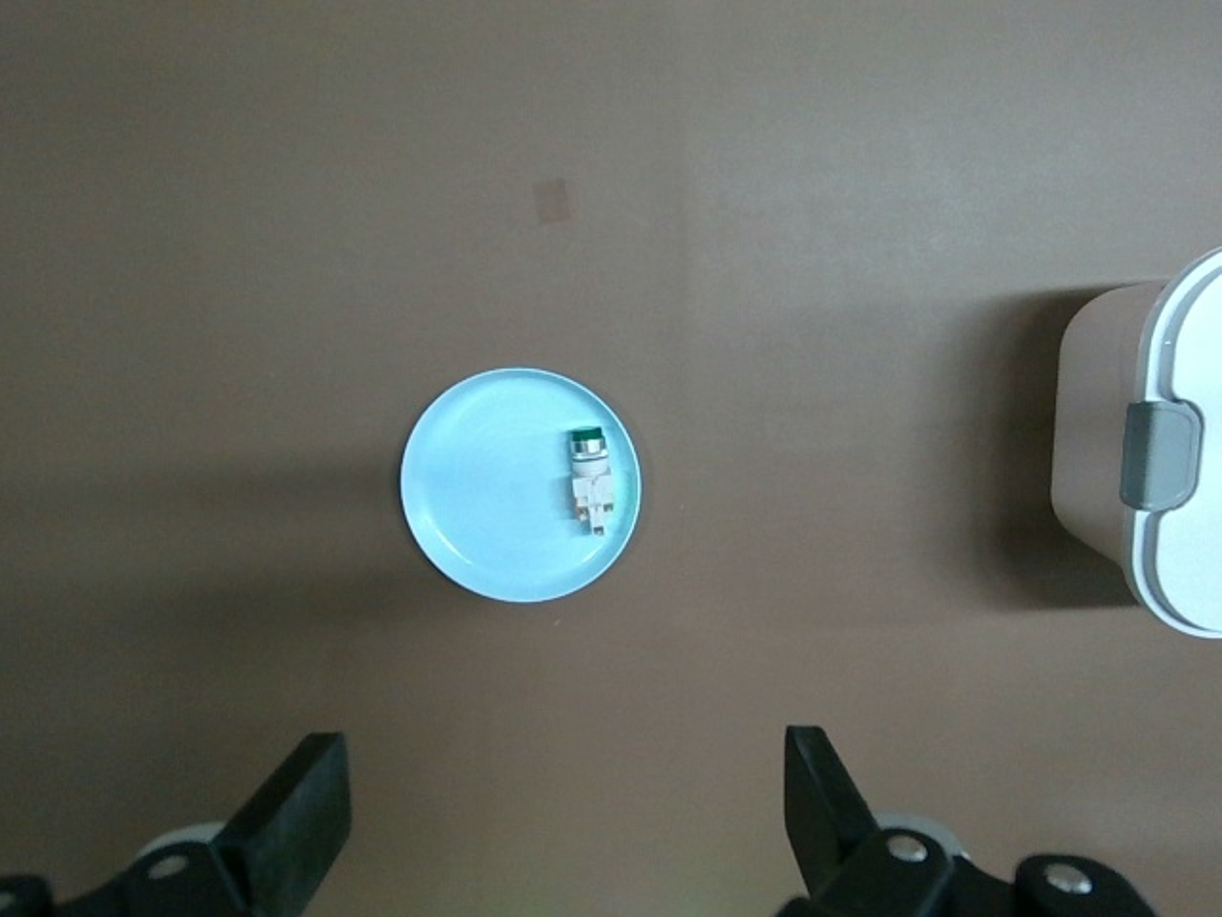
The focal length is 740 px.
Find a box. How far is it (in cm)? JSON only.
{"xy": [1175, 459], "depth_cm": 42.3}
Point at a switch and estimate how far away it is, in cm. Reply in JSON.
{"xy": [589, 480], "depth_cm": 54.8}
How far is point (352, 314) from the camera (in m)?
0.558
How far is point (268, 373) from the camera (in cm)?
56.7
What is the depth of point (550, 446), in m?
0.574
